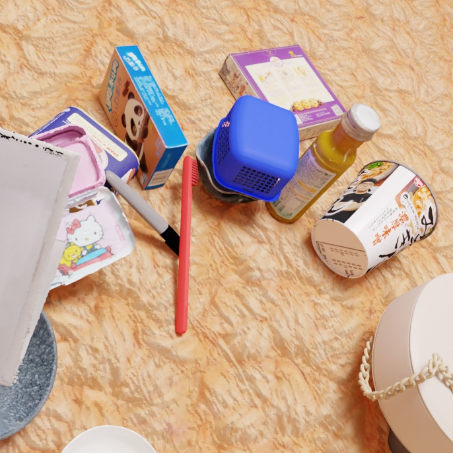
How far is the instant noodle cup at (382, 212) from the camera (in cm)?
77.1
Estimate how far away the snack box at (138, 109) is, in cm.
72.7
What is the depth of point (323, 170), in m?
0.703
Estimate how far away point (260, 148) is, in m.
0.690
